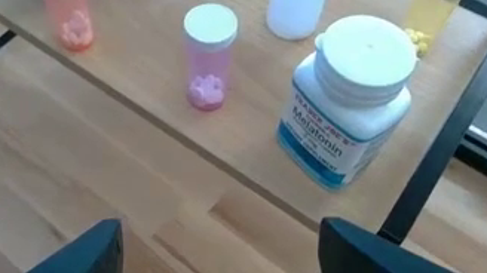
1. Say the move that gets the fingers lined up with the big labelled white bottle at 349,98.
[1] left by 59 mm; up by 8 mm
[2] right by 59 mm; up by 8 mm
2
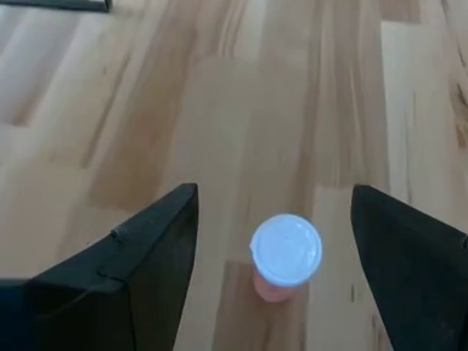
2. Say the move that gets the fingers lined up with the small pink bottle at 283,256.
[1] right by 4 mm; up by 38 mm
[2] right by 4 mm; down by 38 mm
2
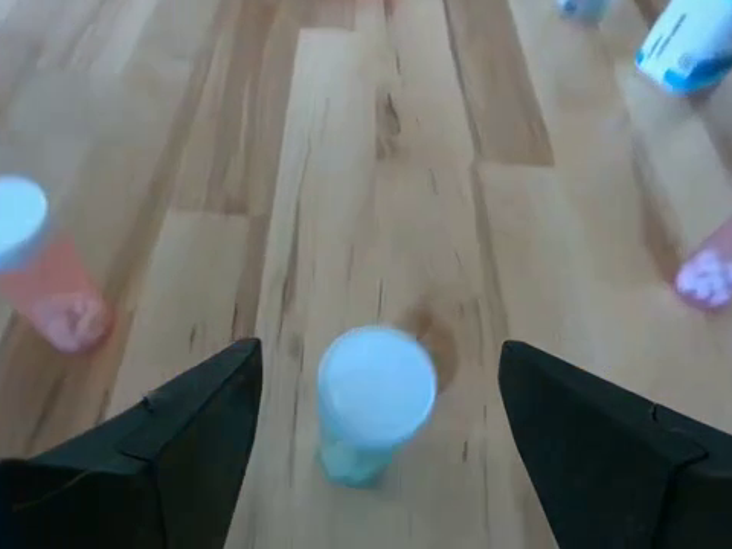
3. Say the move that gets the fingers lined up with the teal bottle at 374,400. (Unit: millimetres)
Left by 4 mm; down by 5 mm.
